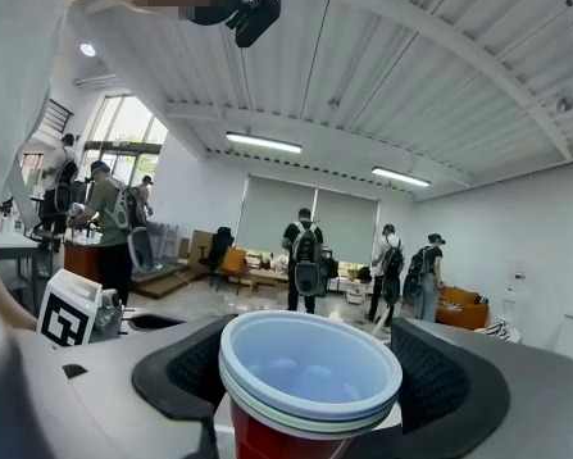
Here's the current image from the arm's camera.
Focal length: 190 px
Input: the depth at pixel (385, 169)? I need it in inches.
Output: 111.6 inches or so.
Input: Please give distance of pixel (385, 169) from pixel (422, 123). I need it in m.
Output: Straight line: 1.004 metres.
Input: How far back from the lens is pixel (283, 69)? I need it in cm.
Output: I'd estimate 169.2 centimetres.
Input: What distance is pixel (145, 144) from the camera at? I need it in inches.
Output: Its depth is about 179.9 inches.
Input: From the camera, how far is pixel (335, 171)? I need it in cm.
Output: About 431.8 centimetres.
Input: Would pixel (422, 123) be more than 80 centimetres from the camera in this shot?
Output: Yes
